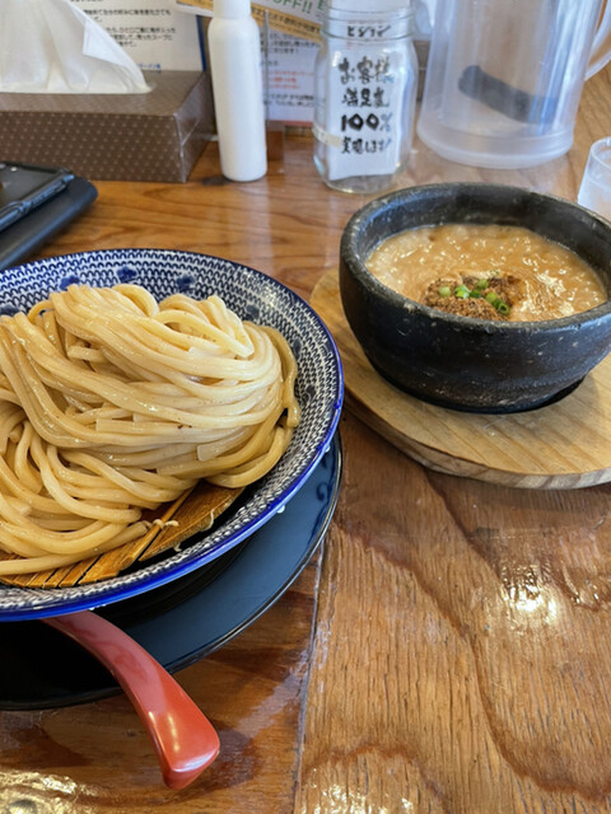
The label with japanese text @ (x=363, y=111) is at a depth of 0.604 meters.
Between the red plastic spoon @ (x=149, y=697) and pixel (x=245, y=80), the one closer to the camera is the red plastic spoon @ (x=149, y=697).
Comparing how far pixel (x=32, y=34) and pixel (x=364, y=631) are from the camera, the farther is pixel (x=32, y=34).
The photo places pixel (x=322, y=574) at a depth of 0.363 meters.
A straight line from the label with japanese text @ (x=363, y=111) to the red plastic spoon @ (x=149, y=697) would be 0.465 meters long.
